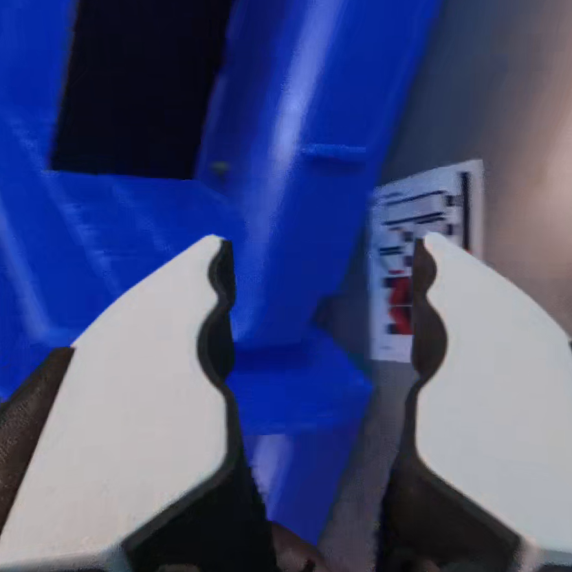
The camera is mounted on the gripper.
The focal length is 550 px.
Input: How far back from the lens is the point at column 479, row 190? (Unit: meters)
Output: 0.169 m
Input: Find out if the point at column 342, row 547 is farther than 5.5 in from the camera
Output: yes
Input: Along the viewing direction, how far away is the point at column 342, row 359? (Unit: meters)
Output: 0.218 m
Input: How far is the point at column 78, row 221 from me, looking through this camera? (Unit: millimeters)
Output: 224 mm
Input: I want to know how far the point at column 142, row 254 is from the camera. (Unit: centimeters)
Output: 21.0 cm
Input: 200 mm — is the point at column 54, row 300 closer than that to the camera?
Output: yes
